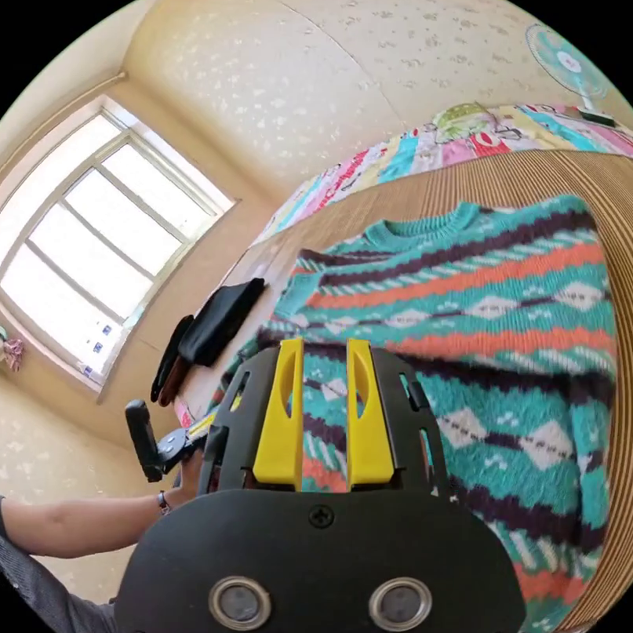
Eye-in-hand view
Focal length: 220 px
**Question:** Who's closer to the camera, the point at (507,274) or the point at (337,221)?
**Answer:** the point at (507,274)

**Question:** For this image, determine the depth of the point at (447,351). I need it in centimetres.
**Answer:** Depth: 17.2cm.

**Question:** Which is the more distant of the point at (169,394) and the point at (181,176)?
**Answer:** My answer is the point at (181,176).

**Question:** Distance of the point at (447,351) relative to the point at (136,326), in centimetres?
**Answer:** Straight line: 176.9cm.

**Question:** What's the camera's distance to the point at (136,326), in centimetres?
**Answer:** 127.0cm.

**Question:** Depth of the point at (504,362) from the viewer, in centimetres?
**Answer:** Maybe 13.3cm.

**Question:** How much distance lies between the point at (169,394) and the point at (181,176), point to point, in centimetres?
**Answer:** I'd say 199.8cm.

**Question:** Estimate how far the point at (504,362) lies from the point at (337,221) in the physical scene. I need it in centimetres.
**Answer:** That's roughly 64.2cm.

